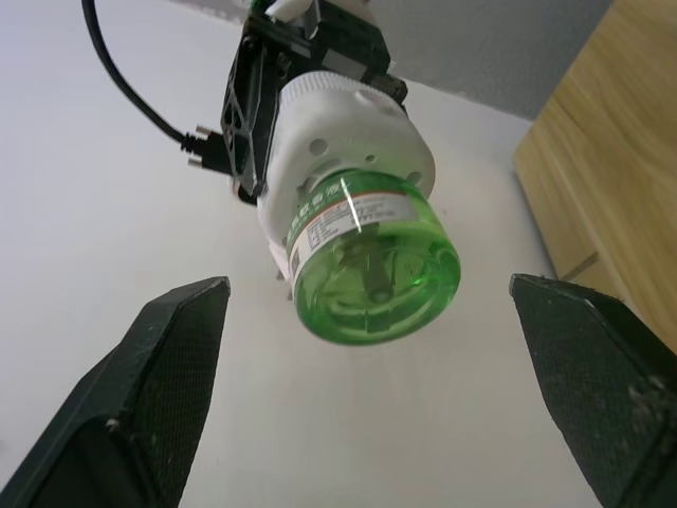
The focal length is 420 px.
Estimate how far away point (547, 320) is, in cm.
8.6
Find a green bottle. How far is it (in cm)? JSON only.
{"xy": [346, 240], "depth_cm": 11.1}
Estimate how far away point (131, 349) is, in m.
0.065
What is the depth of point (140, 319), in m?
0.073
